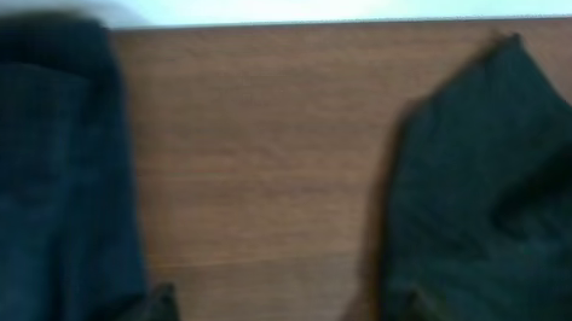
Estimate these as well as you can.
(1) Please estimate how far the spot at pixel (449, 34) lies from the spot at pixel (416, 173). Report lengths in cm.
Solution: Best guess: 10.3 centimetres.
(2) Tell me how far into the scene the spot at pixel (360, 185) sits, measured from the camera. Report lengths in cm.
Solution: I'd say 25.1 centimetres.
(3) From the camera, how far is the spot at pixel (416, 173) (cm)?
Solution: Maybe 25.5 centimetres.
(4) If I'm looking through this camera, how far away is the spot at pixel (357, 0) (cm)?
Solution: Its depth is about 24.2 centimetres.
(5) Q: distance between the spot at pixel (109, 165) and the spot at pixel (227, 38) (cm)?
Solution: Straight line: 11.2 centimetres.
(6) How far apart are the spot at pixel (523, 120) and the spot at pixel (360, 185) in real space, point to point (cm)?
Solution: 12.4 centimetres or so.
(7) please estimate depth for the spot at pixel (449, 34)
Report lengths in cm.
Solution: I'd estimate 27.4 centimetres.
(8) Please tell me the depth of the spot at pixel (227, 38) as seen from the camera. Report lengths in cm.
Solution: Approximately 26.2 centimetres.
